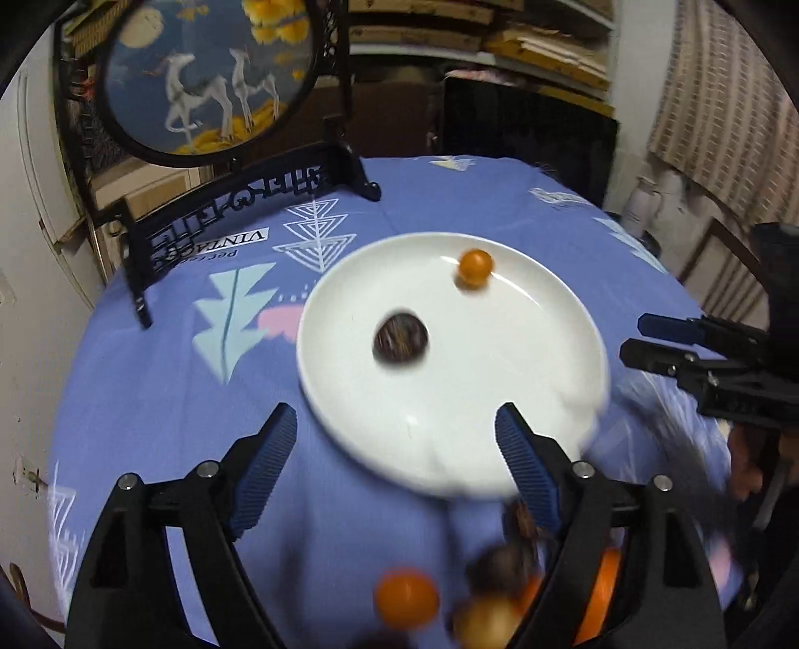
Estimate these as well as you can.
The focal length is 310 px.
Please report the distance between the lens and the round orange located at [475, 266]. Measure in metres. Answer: 0.286 m
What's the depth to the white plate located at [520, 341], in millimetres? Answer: 262 mm
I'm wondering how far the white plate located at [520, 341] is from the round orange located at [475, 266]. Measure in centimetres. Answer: 8.3 cm
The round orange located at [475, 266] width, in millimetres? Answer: 33 mm
